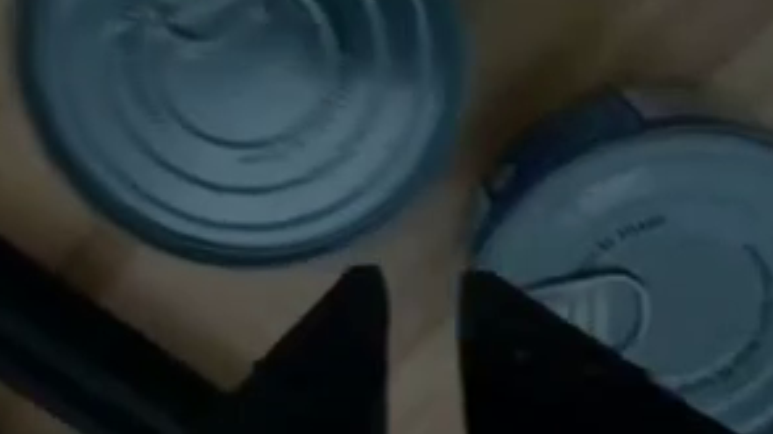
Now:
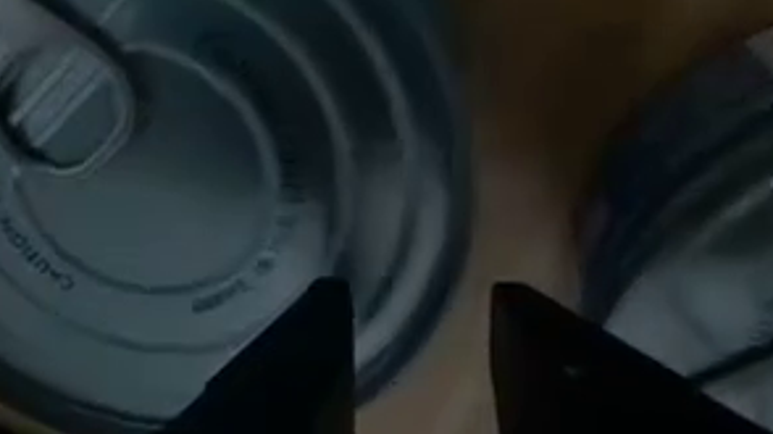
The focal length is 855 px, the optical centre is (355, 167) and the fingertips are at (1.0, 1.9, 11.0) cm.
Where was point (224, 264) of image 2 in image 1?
[271, 134]
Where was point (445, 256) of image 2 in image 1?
[423, 161]
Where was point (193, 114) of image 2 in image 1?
[290, 28]
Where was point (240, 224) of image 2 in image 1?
[294, 111]
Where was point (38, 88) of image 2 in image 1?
out of view
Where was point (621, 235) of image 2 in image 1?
[517, 188]
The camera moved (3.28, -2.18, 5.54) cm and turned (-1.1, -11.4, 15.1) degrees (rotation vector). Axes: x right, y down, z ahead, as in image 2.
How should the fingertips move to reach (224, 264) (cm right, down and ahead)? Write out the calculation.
Match in image 1: (271, 134)
Lens distortion: small
With the camera's turn undone = (271, 134) rotated by (1.1, 11.4, -15.1) degrees = (432, 118)
Shift in x = 432 − 224 = 208 px
Pixels from centre = 432 − 355 = 77 px
Depth = (focal length × move right − pixels from centre × move ahead) ÷ shift = (855 × 3.28 − 77 × 5.54) ÷ 208 = (2804.4 − 426.58) ÷ 208 = 2377.82 ÷ 208 = 11.4 cm
Right of the camera = (x − centre x) × depth ÷ focal length = (224 − 355) × 11.4 ÷ 855 = -1.7 cm
Down from the camera = (y − centre y) × depth ÷ focal length = (264 − 167) × 11.4 ÷ 855 = 1.3 cm
Offset = (right, down, depth) − fingertips = (-1.7, 1.3, 11.4) − (1.0, 1.9, 11.0) = (-2.7, -0.6, 0.4) cm
Between the fingers? maybe
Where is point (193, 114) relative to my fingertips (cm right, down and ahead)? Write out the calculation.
Match in image 1: (290, 28)
Lens distortion: small
With the camera's turn undone = (290, 28) rotated by (1.1, 11.4, -15.1) degrees = (422, 11)
Shift in x = 422 − 193 = 229 px
Pixels from centre = 422 − 355 = 67 px
Depth = (focal length × move right − pixels from centre × move ahead) ÷ shift = (855 × 3.28 − 67 × 5.54) ÷ 229 = (2804.4 − 371.18) ÷ 229 = 2433.22 ÷ 229 = 10.6 cm
Right of the camera = (x − centre x) × depth ÷ focal length = (193 − 355) × 10.6 ÷ 855 = -2.0 cm
Down from the camera = (y − centre y) × depth ÷ focal length = (114 − 167) × 10.6 ÷ 855 = -0.7 cm
Offset = (right, down, depth) − fingertips = (-2.0, -0.7, 10.6) − (1.0, 1.9, 11.0) = (-3.0, -2.6, -0.4) cm
Between the fingers? no
